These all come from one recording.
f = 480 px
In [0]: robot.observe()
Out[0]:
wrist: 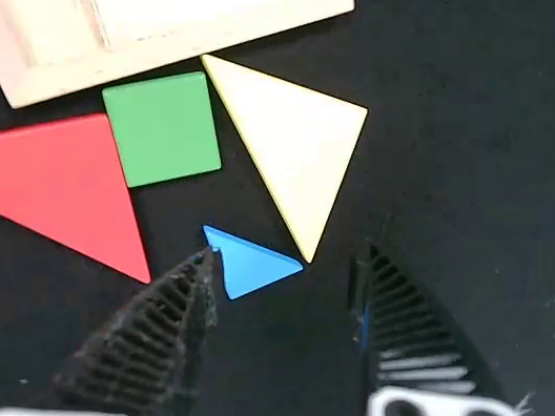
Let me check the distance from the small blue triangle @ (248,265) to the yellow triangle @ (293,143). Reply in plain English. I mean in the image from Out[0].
Measured in 3D, the distance from the small blue triangle @ (248,265) to the yellow triangle @ (293,143) is 0.053 m.

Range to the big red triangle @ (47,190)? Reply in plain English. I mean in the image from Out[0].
Looking through the camera, the big red triangle @ (47,190) is about 0.163 m away.

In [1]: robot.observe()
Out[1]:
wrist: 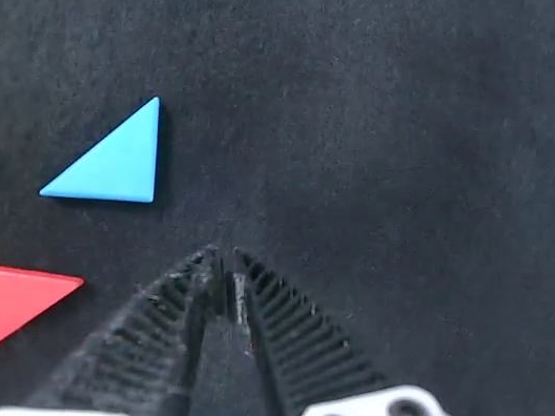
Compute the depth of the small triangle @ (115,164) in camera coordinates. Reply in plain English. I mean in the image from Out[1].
The distance from the camera to the small triangle @ (115,164) comes out to 0.148 m.

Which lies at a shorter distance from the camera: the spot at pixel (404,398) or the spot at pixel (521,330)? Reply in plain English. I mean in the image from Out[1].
Of the spot at pixel (521,330) and the spot at pixel (404,398), the one nearer the lens is the spot at pixel (404,398).

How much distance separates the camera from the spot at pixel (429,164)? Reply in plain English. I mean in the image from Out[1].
The scene depth at the spot at pixel (429,164) is 0.181 m.

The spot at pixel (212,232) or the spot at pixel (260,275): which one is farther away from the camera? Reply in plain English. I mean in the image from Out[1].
Looking at the spot at pixel (212,232) and the spot at pixel (260,275), the one further back is the spot at pixel (212,232).

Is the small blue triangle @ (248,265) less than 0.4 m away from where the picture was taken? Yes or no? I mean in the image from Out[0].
yes

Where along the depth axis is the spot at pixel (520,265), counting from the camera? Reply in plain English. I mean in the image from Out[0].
The spot at pixel (520,265) sits 0.262 m from the camera.

